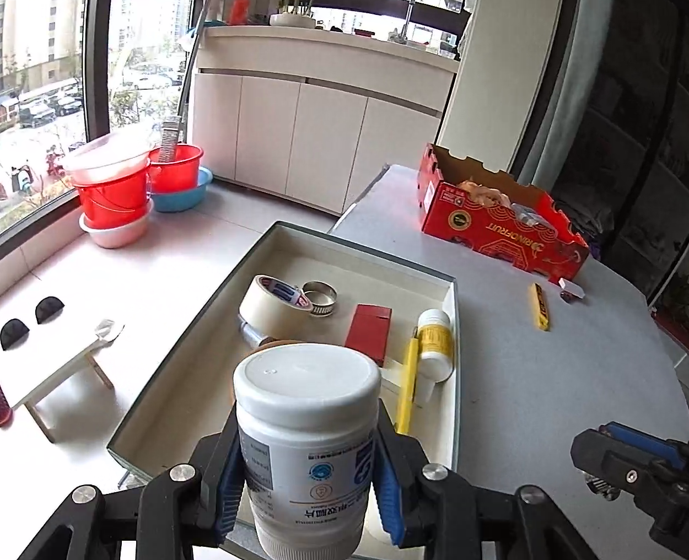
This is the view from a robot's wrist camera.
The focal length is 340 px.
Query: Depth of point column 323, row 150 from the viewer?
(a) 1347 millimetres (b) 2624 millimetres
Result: a
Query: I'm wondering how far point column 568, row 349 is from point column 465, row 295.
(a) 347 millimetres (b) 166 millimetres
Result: b
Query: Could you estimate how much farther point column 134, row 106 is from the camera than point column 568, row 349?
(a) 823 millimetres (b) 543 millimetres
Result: a
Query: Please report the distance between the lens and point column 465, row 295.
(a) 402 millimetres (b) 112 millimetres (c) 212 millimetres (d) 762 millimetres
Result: a
